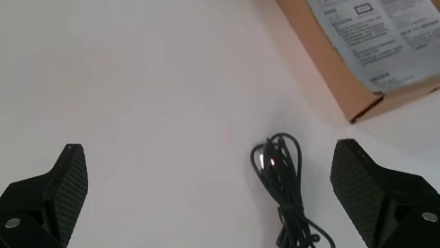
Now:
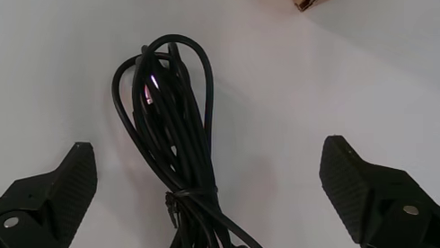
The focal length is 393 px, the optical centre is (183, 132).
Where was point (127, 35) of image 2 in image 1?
[257, 133]
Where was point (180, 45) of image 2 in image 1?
[285, 138]
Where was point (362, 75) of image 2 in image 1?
[392, 162]
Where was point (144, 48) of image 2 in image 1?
[266, 138]
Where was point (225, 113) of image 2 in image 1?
[308, 175]
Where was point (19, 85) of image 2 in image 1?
[207, 152]
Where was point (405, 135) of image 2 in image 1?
hidden
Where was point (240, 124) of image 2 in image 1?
[316, 181]
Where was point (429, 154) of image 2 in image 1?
out of view
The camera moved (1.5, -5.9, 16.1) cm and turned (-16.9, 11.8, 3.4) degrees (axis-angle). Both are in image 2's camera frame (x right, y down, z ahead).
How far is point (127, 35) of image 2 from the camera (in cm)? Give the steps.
Match in image 1: (257, 133)
Lens distortion: small
Corrected for the turn = (257, 133) rotated by (16.9, -11.8, -3.4) degrees = (173, 12)
Shift in x = 173 - 127 = 46 px
Pixels from centre = 173 - 183 = -10 px
Depth = (focal length * move right - pixels from centre * move ahead) / shift = (393 * 1.5 - (-10) * 16.1) / 46 = (589.5 - (-161)) / 46 = 750.5 / 46 = 16.3 cm
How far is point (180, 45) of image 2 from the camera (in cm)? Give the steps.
Match in image 1: (285, 138)
Lens distortion: small
Corrected for the turn = (285, 138) rotated by (16.9, -11.8, -3.4) degrees = (200, 17)
Shift in y = 17 - 45 = -28 px
Pixels from centre = 17 - 132 = -115 px
Depth = (focal length * move down - pixels from centre * move ahead) / shift = (393 * (-5.9) - (-115) * 16.1) / (-28) = (-2318.7 - (-1851.5)) / (-28) = -467.2 / (-28) = 16.7 cm
